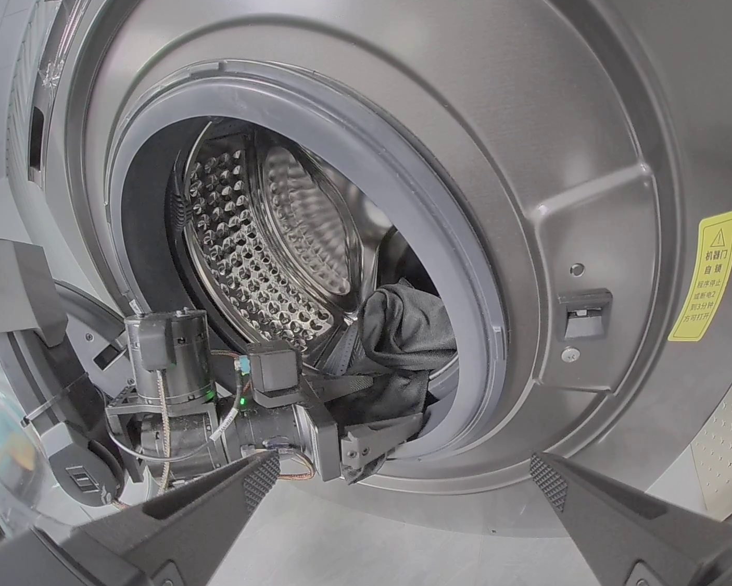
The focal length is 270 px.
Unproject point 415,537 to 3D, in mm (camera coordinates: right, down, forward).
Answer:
(74, 421, 351)

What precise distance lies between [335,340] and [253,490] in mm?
455

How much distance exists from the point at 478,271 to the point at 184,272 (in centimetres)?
29.8

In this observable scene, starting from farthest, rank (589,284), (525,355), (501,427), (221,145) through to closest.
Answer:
(221,145) → (501,427) → (525,355) → (589,284)

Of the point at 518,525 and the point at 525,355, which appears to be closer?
the point at 525,355

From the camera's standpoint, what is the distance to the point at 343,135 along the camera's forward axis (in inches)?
3.25

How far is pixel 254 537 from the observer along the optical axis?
43.3cm

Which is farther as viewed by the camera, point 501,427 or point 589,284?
point 501,427

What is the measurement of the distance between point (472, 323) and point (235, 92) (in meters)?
0.129

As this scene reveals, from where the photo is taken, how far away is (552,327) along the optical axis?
0.095 meters

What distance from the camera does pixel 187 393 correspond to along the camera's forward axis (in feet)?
0.507

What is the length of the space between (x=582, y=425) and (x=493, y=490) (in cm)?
13.4

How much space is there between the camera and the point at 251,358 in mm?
176

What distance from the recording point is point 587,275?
78mm

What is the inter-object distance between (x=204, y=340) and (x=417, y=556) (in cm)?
47.0

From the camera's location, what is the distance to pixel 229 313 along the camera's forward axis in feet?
1.069

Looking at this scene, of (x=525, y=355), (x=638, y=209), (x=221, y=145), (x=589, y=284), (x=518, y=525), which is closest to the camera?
(x=638, y=209)

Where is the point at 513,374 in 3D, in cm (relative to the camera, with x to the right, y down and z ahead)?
(7.2, 3.9, 11.6)

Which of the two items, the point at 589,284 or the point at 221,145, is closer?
the point at 589,284

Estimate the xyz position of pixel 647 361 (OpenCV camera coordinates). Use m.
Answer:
(0.121, 0.027, 0.077)

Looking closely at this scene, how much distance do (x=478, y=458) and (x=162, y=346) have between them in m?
0.242

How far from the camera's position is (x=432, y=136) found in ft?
0.252

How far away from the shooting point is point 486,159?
0.075 metres
